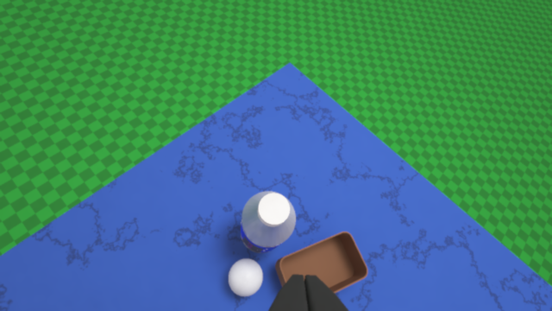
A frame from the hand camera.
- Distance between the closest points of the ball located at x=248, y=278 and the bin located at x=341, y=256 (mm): 21
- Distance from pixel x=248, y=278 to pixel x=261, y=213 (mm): 110
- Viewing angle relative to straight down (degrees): 26
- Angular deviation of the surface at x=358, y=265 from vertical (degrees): 0
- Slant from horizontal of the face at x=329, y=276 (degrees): 0
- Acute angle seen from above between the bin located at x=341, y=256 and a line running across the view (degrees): 22
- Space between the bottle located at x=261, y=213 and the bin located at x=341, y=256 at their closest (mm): 15
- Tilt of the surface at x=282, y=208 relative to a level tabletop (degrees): 0
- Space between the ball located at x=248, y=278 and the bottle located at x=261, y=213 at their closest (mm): 12
